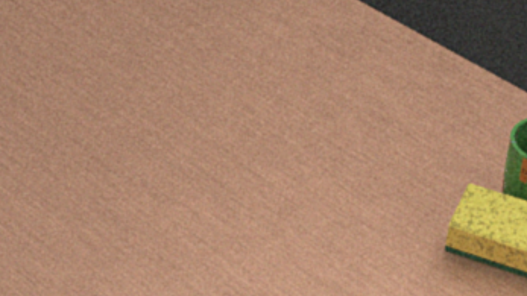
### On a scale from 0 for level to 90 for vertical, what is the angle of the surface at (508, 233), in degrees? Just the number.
1

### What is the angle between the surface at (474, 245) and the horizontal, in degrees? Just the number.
89

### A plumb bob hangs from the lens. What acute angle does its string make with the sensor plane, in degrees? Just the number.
42

